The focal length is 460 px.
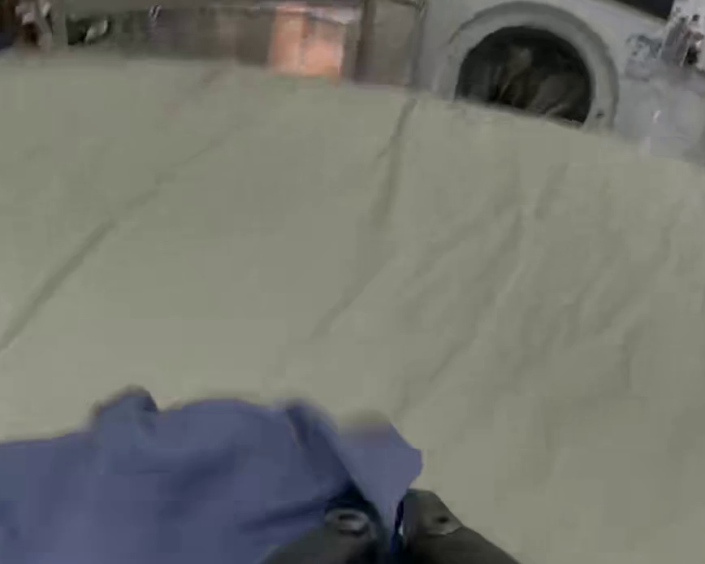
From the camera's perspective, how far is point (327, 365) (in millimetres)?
253

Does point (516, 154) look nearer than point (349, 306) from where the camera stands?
No

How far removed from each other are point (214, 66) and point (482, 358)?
60.8 centimetres

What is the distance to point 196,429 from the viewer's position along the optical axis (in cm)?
18.2

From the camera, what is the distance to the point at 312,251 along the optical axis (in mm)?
325

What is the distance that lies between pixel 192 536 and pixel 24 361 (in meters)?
0.17

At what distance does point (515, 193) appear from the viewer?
41.4 centimetres

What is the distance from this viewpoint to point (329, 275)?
30.7cm

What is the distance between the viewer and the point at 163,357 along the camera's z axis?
246 millimetres

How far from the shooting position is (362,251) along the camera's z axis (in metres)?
0.33

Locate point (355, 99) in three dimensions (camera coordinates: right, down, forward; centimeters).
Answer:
(0.1, -23.5, 56.7)

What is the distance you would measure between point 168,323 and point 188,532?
0.14 metres

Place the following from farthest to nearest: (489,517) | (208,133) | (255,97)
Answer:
(255,97)
(208,133)
(489,517)

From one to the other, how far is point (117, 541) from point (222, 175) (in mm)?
316

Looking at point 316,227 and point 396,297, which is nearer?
point 396,297

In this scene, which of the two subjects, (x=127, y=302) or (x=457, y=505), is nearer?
(x=457, y=505)

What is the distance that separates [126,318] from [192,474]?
0.454 ft

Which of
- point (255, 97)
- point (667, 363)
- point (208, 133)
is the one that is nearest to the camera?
point (667, 363)

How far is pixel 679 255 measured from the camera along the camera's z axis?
14.51 inches

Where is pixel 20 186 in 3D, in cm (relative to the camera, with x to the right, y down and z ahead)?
(-31.5, -9.1, 36.2)

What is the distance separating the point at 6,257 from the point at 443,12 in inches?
41.14

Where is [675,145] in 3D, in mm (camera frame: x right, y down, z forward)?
(2291, -1005, 2678)

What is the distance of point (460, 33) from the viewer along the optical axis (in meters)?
1.00
